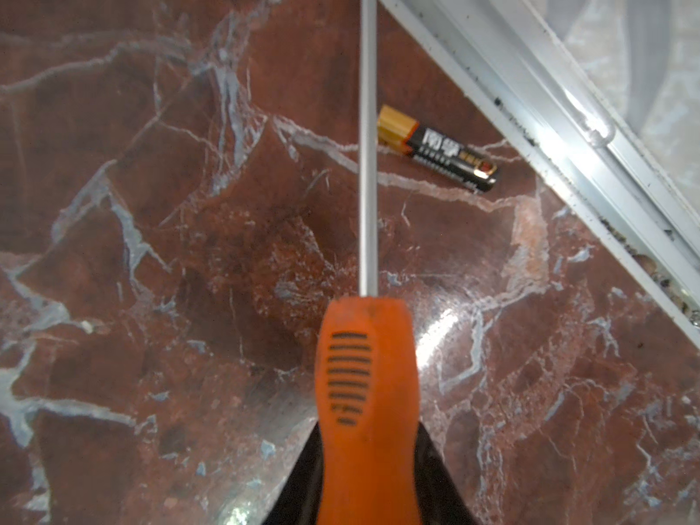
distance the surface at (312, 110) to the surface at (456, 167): 5.0 cm
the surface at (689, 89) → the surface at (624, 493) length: 16.8 cm
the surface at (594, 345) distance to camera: 11.8 cm
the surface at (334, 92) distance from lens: 9.7 cm
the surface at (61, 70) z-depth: 9.0 cm
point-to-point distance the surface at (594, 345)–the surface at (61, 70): 20.5 cm
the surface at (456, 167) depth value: 9.5 cm
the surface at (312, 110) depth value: 9.7 cm
